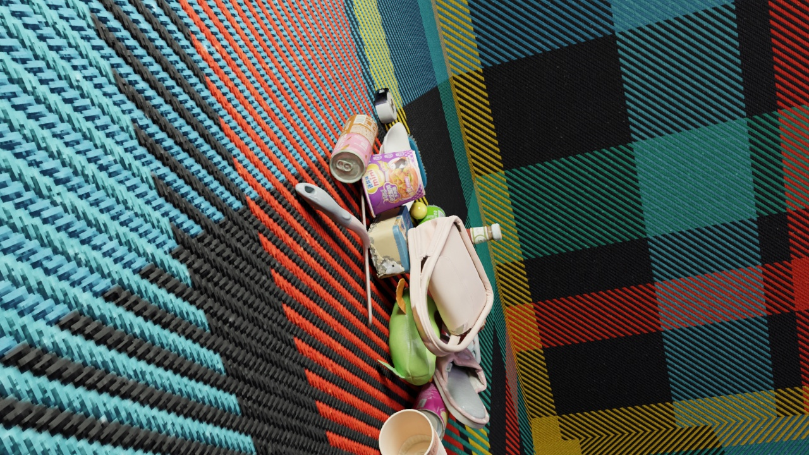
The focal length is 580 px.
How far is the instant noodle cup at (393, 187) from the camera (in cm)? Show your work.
Endpoints: (384, 153), (399, 206)
Physical size ≈ 9.6 cm
Size in the image = √((399 − 384)² + (206 − 153)²) = 55 px
Distance = focal length × physical size / size in the image = 580 × 9.6 / 55 = 101.2 cm
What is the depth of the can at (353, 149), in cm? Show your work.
Endpoints: (366, 114), (341, 182)
Physical size ≈ 11.4 cm
Size in the image = √((366 − 341)² + (182 − 114)²) = 72 px
Distance = focal length × physical size / size in the image = 580 × 11.4 / 72 = 91.8 cm
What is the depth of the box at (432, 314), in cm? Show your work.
Endpoints: (400, 279), (448, 342)
Physical size ≈ 16.0 cm
Size in the image = √((448 − 400)² + (342 − 279)²) = 79 px
Distance = focal length × physical size / size in the image = 580 × 16.0 / 79 = 117.5 cm
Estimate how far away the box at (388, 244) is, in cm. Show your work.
Endpoints: (390, 209), (391, 276)
Physical size ≈ 11.8 cm
Size in the image = √((391 − 390)² + (276 − 209)²) = 67 px
Distance = focal length × physical size / size in the image = 580 × 11.8 / 67 = 102.1 cm
